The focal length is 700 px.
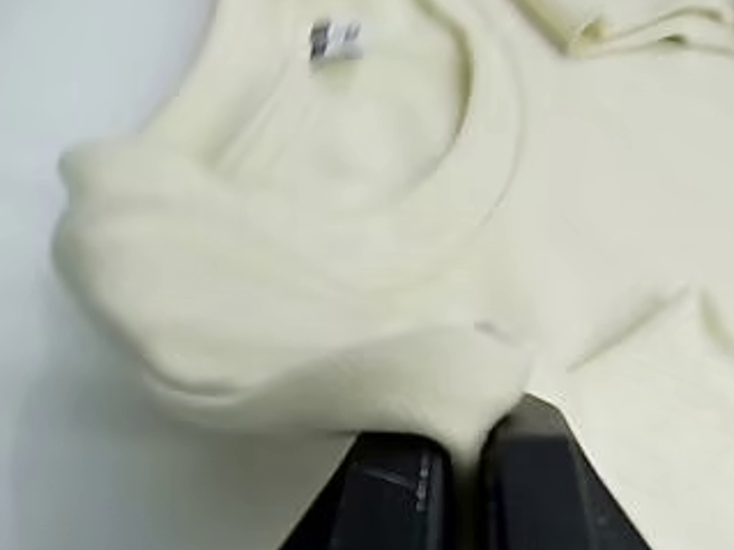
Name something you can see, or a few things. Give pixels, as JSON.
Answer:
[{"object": "T-shirt", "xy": [705, 226]}]

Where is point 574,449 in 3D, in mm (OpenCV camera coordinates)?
(22, 18, 70)

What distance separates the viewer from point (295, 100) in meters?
0.195

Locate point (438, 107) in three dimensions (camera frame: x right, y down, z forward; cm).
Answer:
(2.1, -4.7, 20.4)

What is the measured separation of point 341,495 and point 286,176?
120 millimetres

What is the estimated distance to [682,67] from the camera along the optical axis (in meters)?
0.248

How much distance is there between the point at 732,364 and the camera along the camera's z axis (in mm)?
174

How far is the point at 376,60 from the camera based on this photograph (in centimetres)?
21.2

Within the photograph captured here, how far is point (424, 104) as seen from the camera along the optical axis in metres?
0.204

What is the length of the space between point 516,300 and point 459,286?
1.5 centimetres

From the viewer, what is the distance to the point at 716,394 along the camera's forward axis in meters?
0.167

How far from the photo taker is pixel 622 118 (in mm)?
226

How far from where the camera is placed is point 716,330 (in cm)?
17.8
